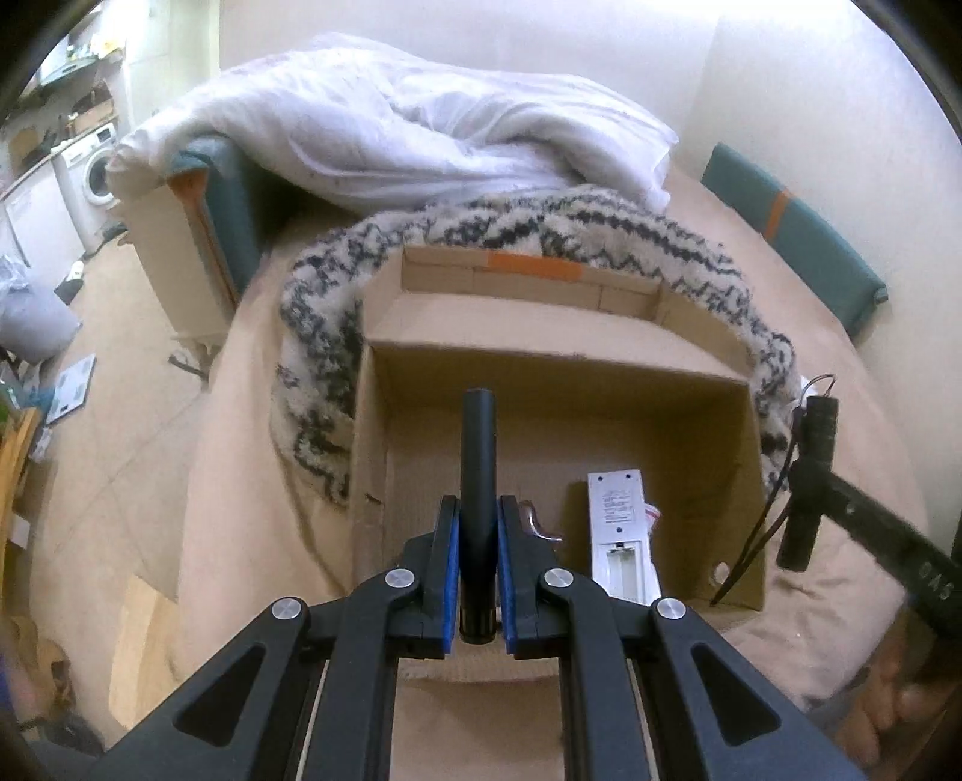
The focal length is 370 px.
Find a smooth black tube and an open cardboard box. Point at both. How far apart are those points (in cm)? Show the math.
Smooth black tube: pixel (478, 444), depth ~ 11.4 cm
Open cardboard box: pixel (542, 360), depth ~ 22.2 cm
Offset across the image ~ 5.6 cm
Depth offset = 22.2 - 11.4 = 10.8 cm
Straight-line distance = sqrt(offset across the image**2 + depth offset**2) = sqrt(5.6**2 + 10.8**2) = 12.2 cm
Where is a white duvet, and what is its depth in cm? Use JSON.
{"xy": [421, 132], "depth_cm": 45.5}
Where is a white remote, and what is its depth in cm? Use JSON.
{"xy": [620, 528], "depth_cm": 25.7}
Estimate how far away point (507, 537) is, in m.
0.096
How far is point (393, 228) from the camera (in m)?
0.392
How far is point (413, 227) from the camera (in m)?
0.393
